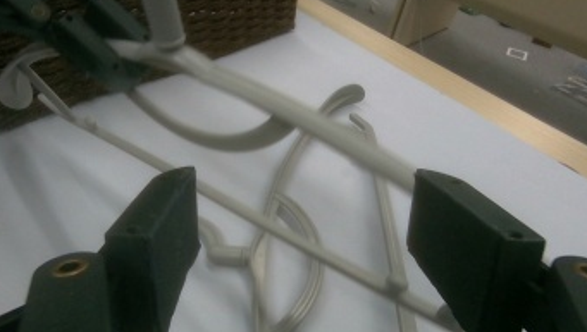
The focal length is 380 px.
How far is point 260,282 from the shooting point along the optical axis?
252 millimetres

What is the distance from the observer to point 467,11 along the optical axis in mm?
2316

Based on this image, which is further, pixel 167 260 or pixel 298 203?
pixel 298 203

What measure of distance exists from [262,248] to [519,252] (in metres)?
0.21

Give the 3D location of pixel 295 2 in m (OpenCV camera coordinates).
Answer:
(0.002, -0.214, 0.489)

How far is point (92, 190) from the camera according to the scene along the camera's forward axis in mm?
290

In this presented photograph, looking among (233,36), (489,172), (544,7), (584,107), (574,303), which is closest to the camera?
(574,303)

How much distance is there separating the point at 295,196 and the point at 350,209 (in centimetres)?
4.7

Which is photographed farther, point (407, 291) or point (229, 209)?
point (229, 209)

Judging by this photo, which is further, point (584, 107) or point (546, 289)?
point (584, 107)

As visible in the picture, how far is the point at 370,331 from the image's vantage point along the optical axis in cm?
24.7

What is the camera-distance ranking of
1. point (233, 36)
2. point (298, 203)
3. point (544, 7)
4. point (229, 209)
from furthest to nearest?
point (544, 7)
point (233, 36)
point (298, 203)
point (229, 209)

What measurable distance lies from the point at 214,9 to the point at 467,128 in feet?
1.00

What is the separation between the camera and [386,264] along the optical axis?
0.934 feet

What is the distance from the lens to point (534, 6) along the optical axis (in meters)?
1.40

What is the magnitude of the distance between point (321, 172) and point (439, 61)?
177.6cm

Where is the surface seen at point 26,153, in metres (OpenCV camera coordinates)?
(-0.228, -0.010, 0.304)

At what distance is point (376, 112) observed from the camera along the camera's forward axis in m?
0.41

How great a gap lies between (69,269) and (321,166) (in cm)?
28.9

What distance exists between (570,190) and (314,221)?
10.11 inches

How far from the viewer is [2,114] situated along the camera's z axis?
0.31 metres

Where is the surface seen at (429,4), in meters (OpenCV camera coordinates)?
(0.653, -0.782, 1.845)

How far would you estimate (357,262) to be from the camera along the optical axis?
0.921ft
